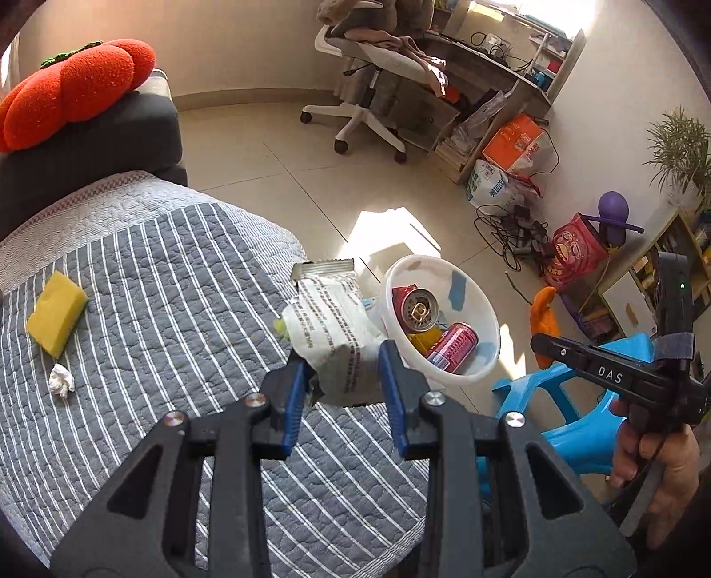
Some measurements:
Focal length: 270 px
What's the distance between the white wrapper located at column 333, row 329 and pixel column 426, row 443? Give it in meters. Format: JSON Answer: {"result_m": 0.063}
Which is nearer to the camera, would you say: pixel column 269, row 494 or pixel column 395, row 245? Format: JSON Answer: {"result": "pixel column 269, row 494"}
